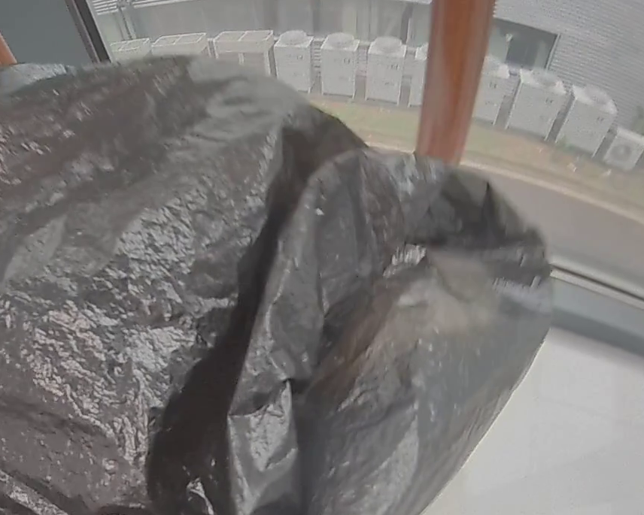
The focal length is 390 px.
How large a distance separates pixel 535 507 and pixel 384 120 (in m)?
0.60

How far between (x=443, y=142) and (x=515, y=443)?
0.52 metres

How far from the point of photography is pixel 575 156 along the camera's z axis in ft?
1.77

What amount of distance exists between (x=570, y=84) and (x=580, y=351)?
1.430 feet

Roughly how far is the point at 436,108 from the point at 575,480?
0.60 m

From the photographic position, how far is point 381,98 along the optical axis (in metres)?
0.56

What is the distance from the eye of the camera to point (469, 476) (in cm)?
49.5

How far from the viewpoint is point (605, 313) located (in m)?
0.63

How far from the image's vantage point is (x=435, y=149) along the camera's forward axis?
21.8cm

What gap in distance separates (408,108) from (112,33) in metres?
0.45

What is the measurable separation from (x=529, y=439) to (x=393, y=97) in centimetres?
53.6

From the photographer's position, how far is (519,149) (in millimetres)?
566

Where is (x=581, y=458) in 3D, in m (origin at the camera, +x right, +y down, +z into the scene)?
(0.427, 0.285, 0.512)

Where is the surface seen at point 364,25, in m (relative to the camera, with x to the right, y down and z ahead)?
(0.059, -0.298, 0.491)

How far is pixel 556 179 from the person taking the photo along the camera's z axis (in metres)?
0.58

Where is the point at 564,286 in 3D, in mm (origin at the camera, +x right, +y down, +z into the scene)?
(434, 30, 660)

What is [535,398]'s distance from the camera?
574 millimetres

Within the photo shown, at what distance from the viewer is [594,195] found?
1.885ft
